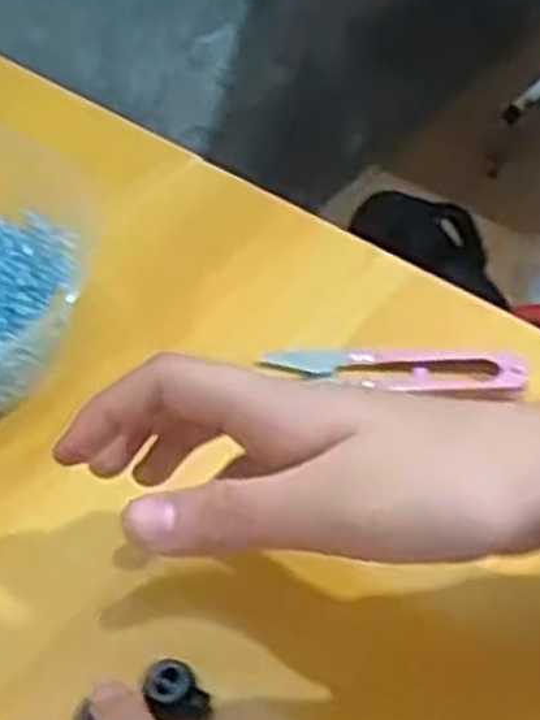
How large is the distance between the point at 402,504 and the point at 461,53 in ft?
3.81

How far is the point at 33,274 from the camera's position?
0.41m

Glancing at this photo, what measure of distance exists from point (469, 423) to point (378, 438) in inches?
0.98

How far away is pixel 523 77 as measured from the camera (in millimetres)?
1428

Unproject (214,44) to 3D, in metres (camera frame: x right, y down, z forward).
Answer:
(-0.050, -0.280, 0.927)

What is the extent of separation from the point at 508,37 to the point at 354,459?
3.904 feet

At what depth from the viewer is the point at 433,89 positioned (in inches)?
54.49

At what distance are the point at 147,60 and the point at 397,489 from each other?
2.310 feet

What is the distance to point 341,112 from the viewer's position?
1108 millimetres

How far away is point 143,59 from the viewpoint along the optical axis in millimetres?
888

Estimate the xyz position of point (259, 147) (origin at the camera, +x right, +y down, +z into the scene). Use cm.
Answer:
(-1.1, -21.4, 105.4)

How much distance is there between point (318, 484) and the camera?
26.1 centimetres

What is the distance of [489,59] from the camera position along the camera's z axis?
1365 millimetres

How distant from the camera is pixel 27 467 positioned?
390mm

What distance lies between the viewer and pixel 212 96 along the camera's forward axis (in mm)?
970

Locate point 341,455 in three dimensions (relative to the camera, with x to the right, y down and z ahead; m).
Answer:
(0.018, 0.024, 0.264)
